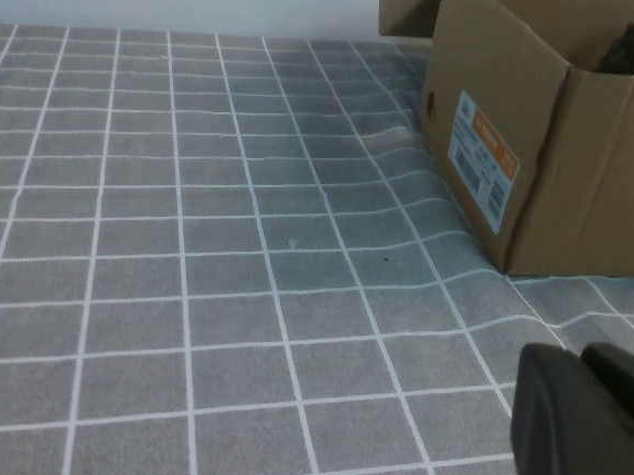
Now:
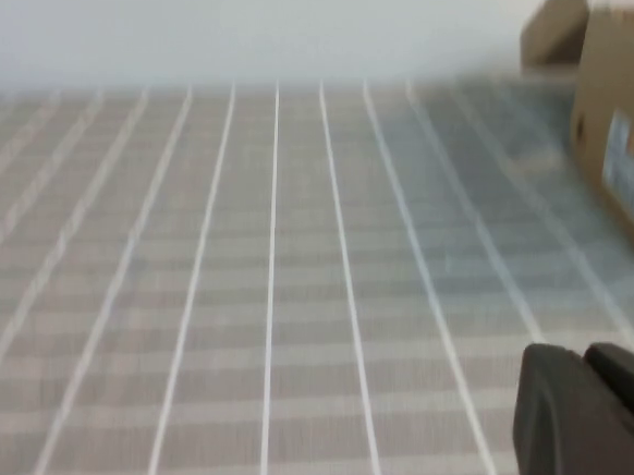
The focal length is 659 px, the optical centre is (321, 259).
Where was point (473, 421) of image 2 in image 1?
[303, 416]
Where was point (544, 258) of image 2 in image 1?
[387, 238]
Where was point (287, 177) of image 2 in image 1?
[122, 129]
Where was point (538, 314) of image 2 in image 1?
[377, 298]
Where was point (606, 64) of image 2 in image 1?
[459, 42]
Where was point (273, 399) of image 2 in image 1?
[84, 394]
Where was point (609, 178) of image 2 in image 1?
[454, 159]
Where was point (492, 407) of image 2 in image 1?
[324, 401]
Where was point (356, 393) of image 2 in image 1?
[181, 387]
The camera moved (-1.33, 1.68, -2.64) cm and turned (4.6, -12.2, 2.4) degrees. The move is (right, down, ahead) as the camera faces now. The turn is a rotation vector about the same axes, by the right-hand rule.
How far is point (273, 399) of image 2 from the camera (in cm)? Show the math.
Same point in image 1: (84, 394)
Lens distortion: small
Without the rotation = (84, 394) rotated by (-4.6, 12.2, -2.4) degrees = (237, 449)
Disparity in y = 449 - 399 = 50 px
Pixels from centre = 449 - 259 = 190 px
Depth = (focal length * move down - pixels from centre * move ahead) / disparity = (659 * 1.68 - 190 * (-2.64)) / 50 = (1107.12 - (-501.6)) / 50 = 1608.72 / 50 = 32.2 cm
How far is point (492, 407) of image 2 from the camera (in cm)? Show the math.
Same point in image 1: (324, 401)
Lens distortion: small
Without the rotation = (324, 401) rotated by (-4.6, 12.2, -2.4) degrees = (476, 459)
Disparity in y = 459 - 407 = 52 px
Pixels from centre = 459 - 259 = 200 px
Depth = (focal length * move down - pixels from centre * move ahead) / disparity = (659 * 1.68 - 200 * (-2.64)) / 52 = (1107.12 - (-528)) / 52 = 1635.12 / 52 = 31.4 cm
